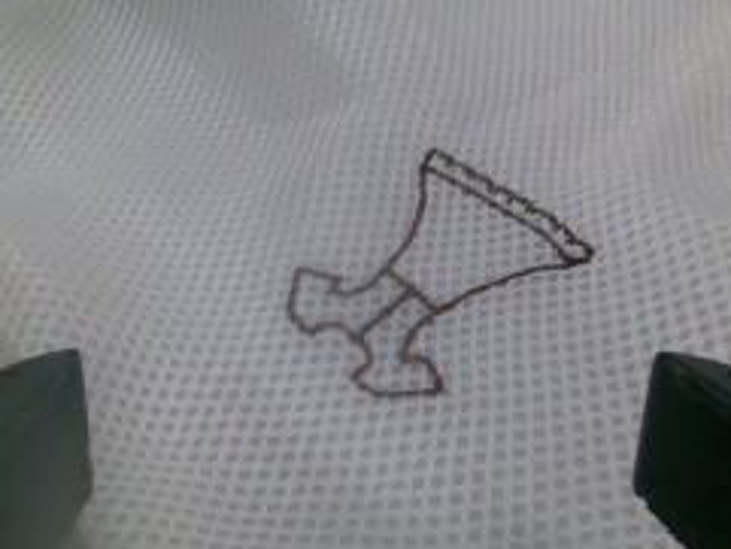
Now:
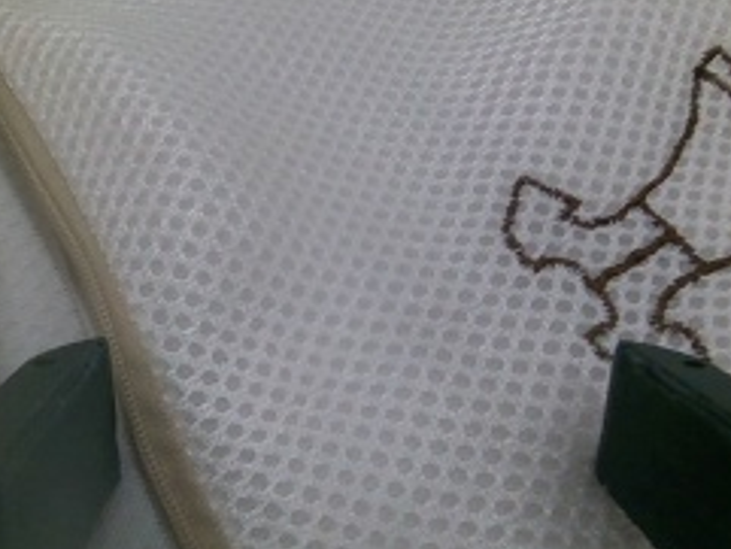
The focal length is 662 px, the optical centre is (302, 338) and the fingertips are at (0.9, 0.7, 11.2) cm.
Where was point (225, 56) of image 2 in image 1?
[74, 213]
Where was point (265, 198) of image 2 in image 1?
[106, 308]
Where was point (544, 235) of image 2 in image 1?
[316, 307]
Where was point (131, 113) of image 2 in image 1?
[0, 262]
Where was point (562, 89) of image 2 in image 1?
[322, 198]
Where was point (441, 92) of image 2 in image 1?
[240, 214]
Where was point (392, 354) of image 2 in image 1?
[209, 415]
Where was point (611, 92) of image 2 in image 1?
[357, 194]
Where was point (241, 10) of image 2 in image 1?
[79, 179]
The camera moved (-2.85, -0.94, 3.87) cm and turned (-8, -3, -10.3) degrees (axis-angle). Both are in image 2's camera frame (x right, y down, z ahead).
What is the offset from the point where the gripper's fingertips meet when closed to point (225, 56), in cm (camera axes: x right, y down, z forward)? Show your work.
In image 1: (74, 213)
Lens distortion: small
With the camera's turn undone = (74, 213) rotated by (8, 3, 10.3) degrees = (138, 80)
Parallax in x = 138 - 225 = -87 px
Pixels from centre = 138 - 302 = -164 px
Depth = (focal length · move right - pixels from centre · move ahead) / parallax = (662 · (-2.85) - (-164) · 3.87) / (-87) = (-1886.7 - (-634.68)) / (-87) = -1252.02 / (-87) = 14.4 cm
Right of the camera = (x - centre x) · depth / focal length = (225 - 302) · 14.4 / 662 = -1.7 cm
Down from the camera = (y - centre y) · depth / focal length = (56 - 338) · 14.4 / 662 = -6.1 cm
From the fingertips = (right, down, depth) - fingertips = (-1.7, -6.1, 14.4) - (0.9, 0.7, 11.2) = (-2.6, -6.8, 3.2) cm
Between the fingers? no
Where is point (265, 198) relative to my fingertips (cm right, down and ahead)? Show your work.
In image 1: (106, 308)
Lens distortion: small
With the camera's turn undone = (106, 308) rotated by (8, 3, 10.3) degrees = (156, 184)
Parallax in x = 156 - 265 = -109 px
Pixels from centre = 156 - 302 = -146 px
Depth = (focal length · move right - pixels from centre · move ahead) / parallax = (662 · (-2.85) - (-146) · 3.87) / (-109) = (-1886.7 - (-565.02)) / (-109) = -1321.68 / (-109) = 12.1 cm
Right of the camera = (x - centre x) · depth / focal length = (265 - 302) · 12.1 / 662 = -0.7 cm
Down from the camera = (y - centre y) · depth / focal length = (198 - 338) · 12.1 / 662 = -2.6 cm
From the fingertips = (right, down, depth) - fingertips = (-0.7, -2.6, 12.1) - (0.9, 0.7, 11.2) = (-1.6, -3.3, 0.9) cm
Between the fingers? no
